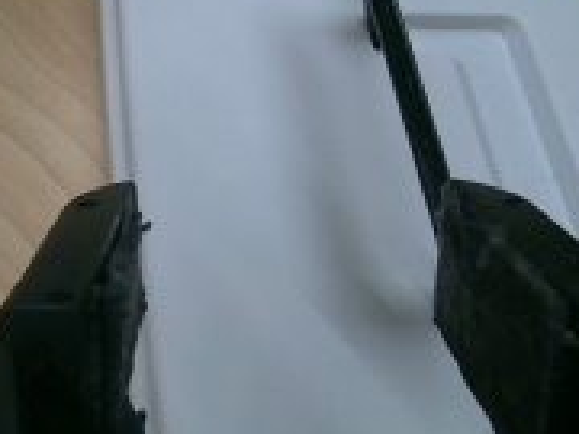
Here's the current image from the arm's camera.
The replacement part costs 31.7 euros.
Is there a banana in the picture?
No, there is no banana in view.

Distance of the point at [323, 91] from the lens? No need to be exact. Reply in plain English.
Relative to the camera, the point at [323, 91] sits at a depth of 22 centimetres.

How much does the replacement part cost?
31.7 euros

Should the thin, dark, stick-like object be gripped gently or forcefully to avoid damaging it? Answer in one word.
Gently

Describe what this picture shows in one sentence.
Two dark gripper fingers are seen over a smooth, pale plastic-looking surface, with a thin black stick-like object by the right finger and light wood at the left edge.

